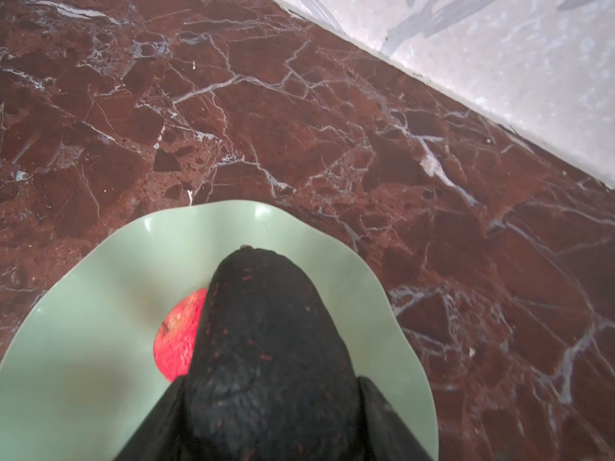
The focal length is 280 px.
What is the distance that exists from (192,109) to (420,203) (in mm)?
247

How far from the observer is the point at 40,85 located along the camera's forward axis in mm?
262

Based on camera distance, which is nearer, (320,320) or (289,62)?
(320,320)

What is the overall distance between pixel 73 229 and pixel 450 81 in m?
0.447

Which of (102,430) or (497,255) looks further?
(497,255)

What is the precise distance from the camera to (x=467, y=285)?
26.7 centimetres

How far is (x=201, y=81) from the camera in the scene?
0.302 metres

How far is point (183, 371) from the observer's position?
0.499 feet

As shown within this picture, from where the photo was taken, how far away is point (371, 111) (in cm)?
32.9

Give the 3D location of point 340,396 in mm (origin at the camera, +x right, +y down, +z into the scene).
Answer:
(8, 41, 78)

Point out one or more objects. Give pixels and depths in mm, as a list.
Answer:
- dark avocado [267, 344]: 81 mm

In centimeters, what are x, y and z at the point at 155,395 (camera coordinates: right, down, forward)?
(-10.3, 10.5, 18.1)

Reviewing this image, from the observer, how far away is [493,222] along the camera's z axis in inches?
11.76

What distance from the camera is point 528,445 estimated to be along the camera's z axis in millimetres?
228

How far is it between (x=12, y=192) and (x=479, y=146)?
0.460 metres

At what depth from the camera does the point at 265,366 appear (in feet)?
0.251

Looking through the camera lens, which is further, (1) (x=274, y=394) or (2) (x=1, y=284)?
(2) (x=1, y=284)

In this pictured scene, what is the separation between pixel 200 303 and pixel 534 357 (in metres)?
0.263
